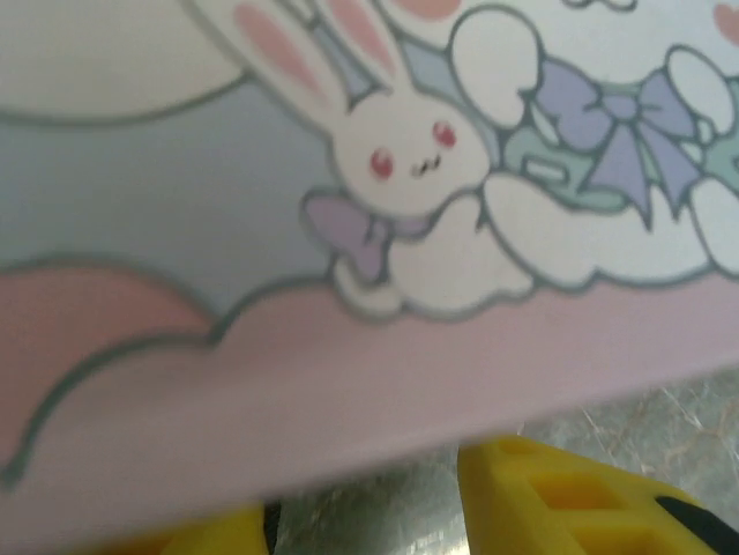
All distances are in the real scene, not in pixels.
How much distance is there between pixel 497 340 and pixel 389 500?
0.085 m

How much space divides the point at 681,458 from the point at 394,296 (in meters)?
0.149

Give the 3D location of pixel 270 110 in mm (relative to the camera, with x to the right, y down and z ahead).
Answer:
(-7, -13, 34)

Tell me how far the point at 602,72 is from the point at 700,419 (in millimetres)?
142

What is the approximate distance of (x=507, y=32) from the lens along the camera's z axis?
0.043 metres

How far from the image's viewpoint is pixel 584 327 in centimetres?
4.0

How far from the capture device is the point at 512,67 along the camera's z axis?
4.2 centimetres

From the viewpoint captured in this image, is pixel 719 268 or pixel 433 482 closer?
pixel 719 268

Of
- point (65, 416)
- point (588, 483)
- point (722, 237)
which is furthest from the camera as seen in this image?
point (588, 483)

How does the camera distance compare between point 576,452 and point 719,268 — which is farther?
point 576,452

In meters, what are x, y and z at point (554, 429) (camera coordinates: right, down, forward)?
(0.053, 0.041, 0.124)

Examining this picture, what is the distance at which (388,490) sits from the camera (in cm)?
10.7

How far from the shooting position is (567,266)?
0.041 meters

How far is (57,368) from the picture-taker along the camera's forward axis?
2.7cm

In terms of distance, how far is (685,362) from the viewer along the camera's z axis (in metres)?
0.044

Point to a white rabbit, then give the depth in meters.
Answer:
[403,162], 0.037 meters

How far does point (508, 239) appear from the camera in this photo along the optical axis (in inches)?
1.54
